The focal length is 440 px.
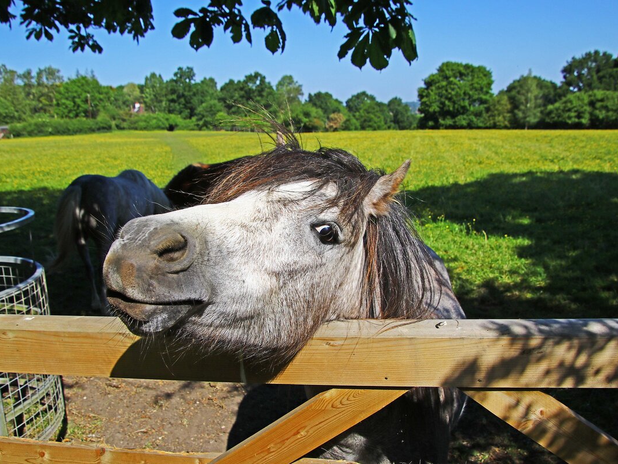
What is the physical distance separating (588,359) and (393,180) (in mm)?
1004

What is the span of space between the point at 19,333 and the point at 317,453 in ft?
5.24

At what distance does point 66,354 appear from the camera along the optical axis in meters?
1.71

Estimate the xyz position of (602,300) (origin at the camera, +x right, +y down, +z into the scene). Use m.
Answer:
(3.86, 0.90, 5.72)

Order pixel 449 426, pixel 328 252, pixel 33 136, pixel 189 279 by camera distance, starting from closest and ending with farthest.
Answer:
1. pixel 189 279
2. pixel 328 252
3. pixel 449 426
4. pixel 33 136

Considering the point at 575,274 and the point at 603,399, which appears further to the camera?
the point at 575,274

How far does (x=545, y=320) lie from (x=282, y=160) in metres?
1.26

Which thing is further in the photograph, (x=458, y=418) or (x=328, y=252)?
(x=458, y=418)

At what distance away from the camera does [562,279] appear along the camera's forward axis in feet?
21.1

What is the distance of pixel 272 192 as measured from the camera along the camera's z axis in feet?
5.84

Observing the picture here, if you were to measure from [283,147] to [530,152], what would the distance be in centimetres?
2650

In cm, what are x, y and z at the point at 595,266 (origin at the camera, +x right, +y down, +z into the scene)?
(455, 55, 690)

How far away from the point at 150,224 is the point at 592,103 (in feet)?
226

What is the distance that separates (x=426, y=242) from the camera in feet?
28.0

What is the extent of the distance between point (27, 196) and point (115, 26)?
1212 centimetres

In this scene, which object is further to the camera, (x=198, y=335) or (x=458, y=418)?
(x=458, y=418)

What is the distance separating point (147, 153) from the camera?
30800 mm

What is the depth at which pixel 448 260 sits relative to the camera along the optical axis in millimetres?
7479

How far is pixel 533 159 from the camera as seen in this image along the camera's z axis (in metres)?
21.7

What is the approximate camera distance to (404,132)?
51511 mm

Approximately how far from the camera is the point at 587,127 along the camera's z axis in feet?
184

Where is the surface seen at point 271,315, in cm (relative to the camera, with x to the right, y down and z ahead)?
(-14, 31, 163)

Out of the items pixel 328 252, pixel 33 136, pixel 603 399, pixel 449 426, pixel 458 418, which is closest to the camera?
pixel 328 252
